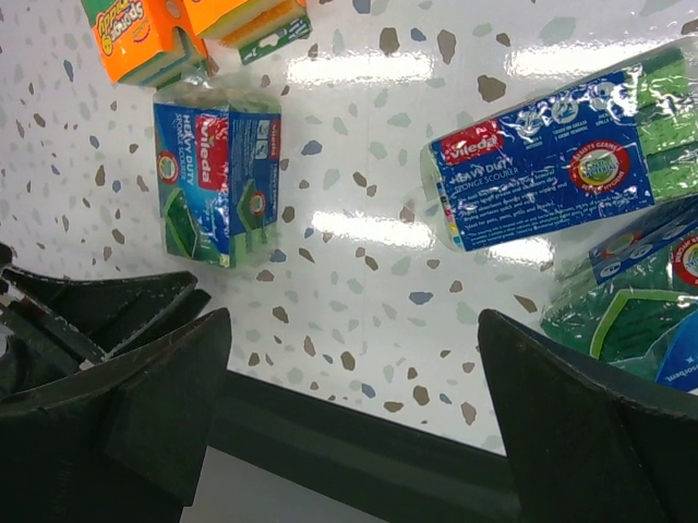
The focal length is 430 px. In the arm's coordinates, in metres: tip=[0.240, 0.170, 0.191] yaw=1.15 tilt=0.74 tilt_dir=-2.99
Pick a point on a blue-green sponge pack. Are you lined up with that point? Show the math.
Blue-green sponge pack: pixel (216, 131)
Going straight down, the gripper lands at: (468, 233)
Offset right in the picture ≈ -0.164 m
Offset up in the picture ≈ 0.069 m
Picture right, in the arm's axes = (cos(yaw), sin(yaw)) = (cos(1.15), sin(1.15)) = (0.408, 0.913)
Picture up, in the arm's axes = (-sin(yaw), cos(yaw)) = (-0.913, 0.408)
Move = offset right × picture right + offset up × picture up = -0.164 × (0.408, 0.913) + 0.069 × (-0.913, 0.408) = (-0.130, -0.122) m
Target = tip + move = (0.240, 0.170) + (-0.130, -0.122) = (0.110, 0.048) m
Distance to move = √((-0.130)² + (-0.122)²) = 0.178 m
Lined up (within 0.02 m)? 0.178 ≥ 0.02, so no
